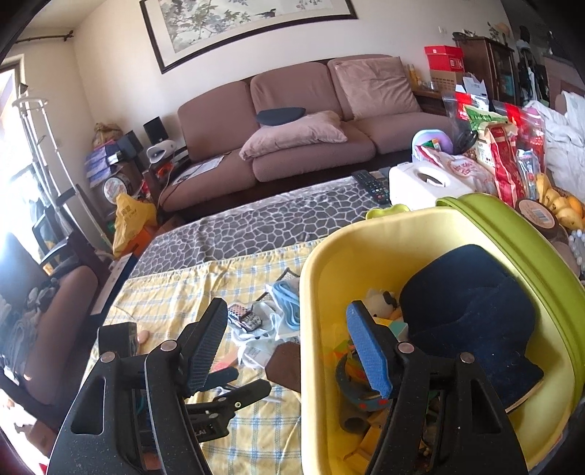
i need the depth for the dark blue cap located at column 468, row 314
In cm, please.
12.9 centimetres
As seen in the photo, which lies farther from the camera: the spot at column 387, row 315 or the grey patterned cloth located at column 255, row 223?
the grey patterned cloth located at column 255, row 223
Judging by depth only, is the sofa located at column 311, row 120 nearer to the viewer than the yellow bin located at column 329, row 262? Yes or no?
no
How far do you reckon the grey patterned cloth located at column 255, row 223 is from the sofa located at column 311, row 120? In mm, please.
693 millimetres
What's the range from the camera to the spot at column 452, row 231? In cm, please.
19.0 centimetres
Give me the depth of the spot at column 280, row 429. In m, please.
0.195 metres
